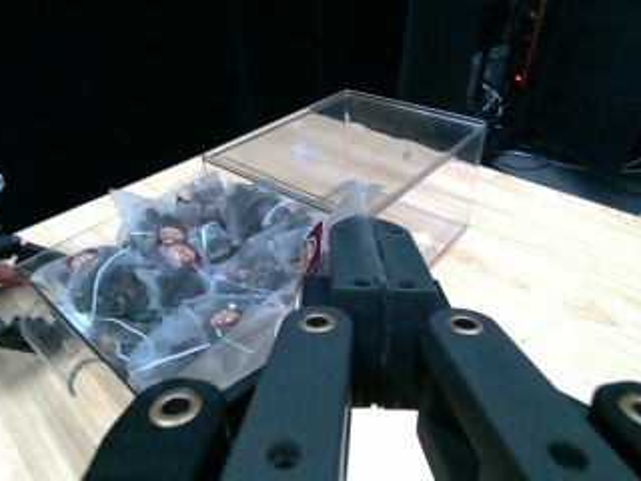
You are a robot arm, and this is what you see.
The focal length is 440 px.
Operator: Which of these two is further from the camera: the box at pixel x=427, y=171, the spot at pixel x=497, y=429? Tell me briefly.
Robot: I'd go with the box at pixel x=427, y=171.
Operator: How far does the spot at pixel x=185, y=53 lie from the point of view of this shot? Tell me briefly.
Robot: That's 112.4 centimeters.
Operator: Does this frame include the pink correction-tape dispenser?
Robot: no
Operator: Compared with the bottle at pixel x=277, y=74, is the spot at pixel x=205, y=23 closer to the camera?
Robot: I'd need a view that shows the bottle, and this one doesn't.
